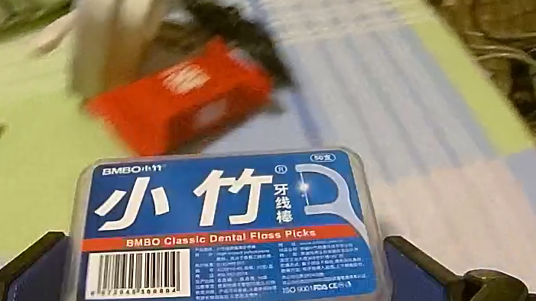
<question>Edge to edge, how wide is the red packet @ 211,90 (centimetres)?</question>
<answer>Roughly 3.2 cm.</answer>
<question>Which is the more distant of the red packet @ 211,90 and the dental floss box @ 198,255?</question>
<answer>The red packet.</answer>
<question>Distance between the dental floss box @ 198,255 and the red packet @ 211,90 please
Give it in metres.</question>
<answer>Roughly 0.118 m.</answer>
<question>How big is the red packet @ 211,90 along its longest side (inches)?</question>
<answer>Roughly 2.6 in.</answer>
